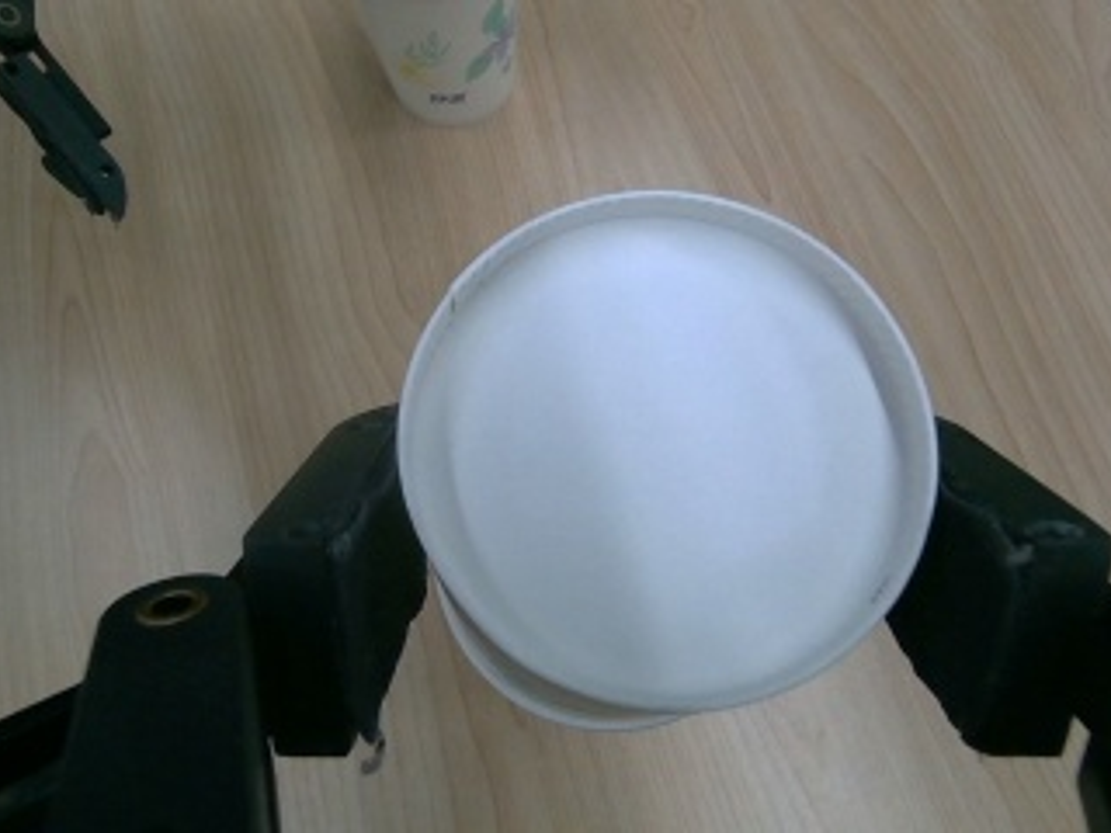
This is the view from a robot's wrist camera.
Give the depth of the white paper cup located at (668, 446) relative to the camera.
About 0.078 m

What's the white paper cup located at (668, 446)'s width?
About 0.053 m

